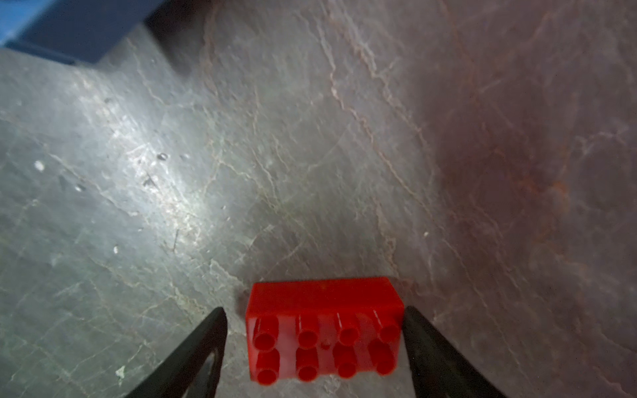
What distance is the loose red brick at column 324, row 327 from the camera at? Tell me briefly. Close to 9.0 cm.
In which direction and by how much should the end effector translate sideways to align with the loose red brick at column 324, row 327? Tell me briefly. Around 0.3 cm to the right.
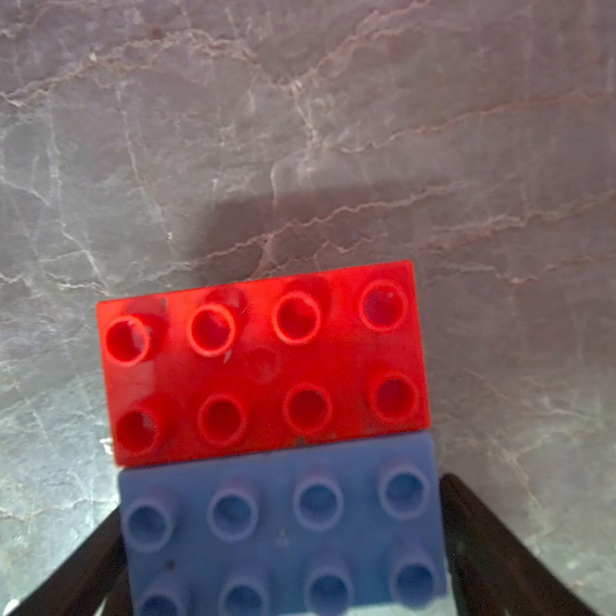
What distance is the red-and-blue block at column 262, row 363 from the camera at? Tell me briefly. Close to 6.7 cm.
In which direction and by how much should the end effector translate sideways to align with the red-and-blue block at column 262, row 363? Tell me briefly. Around 0.8 cm to the left.
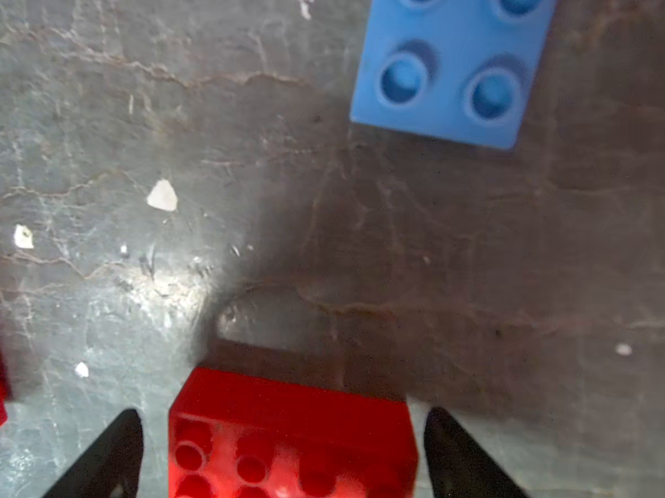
What distance is the studs-up red brick at column 293, row 465 from the camera at? Tell me briefly. Close to 9.4 cm.
In which direction and by how much should the end effector translate sideways to align with the studs-up red brick at column 293, row 465? Tell me briefly. Around 0.2 cm to the right.
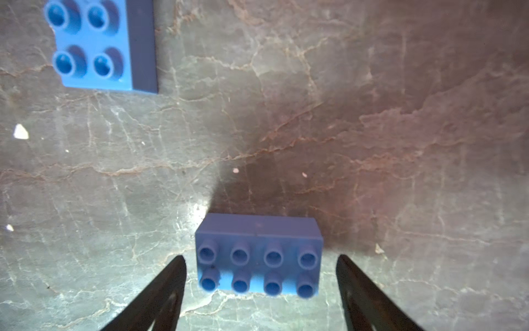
What distance is the loose blue brick at column 257, row 251 from the camera at? Tell me briefly. Close to 9.0 cm.
In which direction and by how much should the end effector translate sideways to align with the loose blue brick at column 257, row 251? Tell me briefly. Around 0.2 cm to the left.
